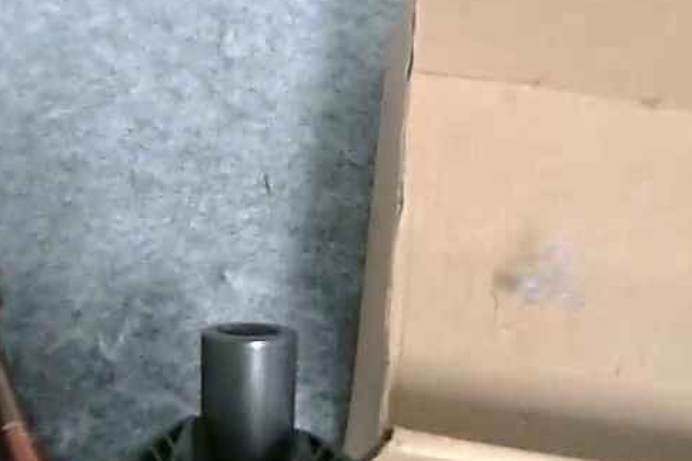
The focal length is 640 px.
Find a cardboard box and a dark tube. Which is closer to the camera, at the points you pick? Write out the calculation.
Cardboard box: pixel (540, 371), depth ≈ 18.8 cm
Dark tube: pixel (247, 357), depth ≈ 12.0 cm
Depths: 12.0 < 18.8
Closer to the camera: dark tube
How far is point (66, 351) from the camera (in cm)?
18.4
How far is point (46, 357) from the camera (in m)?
0.183
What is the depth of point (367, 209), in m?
0.206
